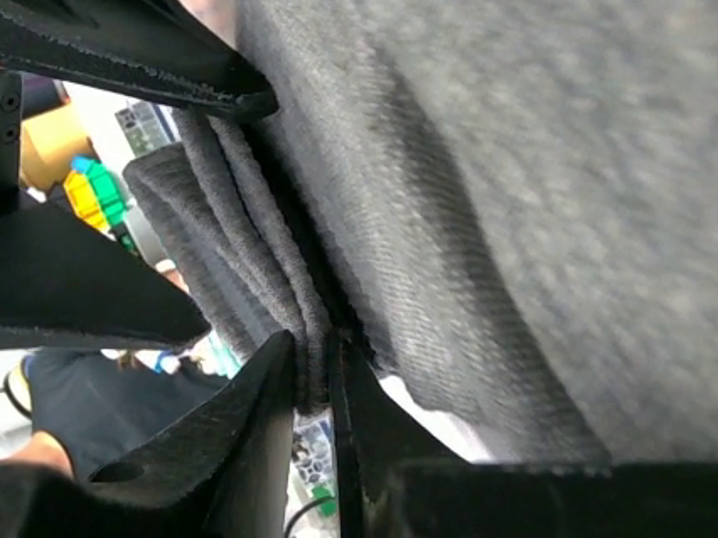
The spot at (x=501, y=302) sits 8.9 cm from the camera.
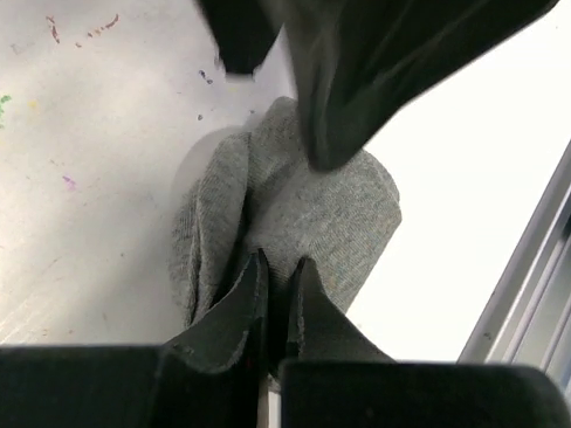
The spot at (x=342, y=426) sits 3.0 cm from the camera.
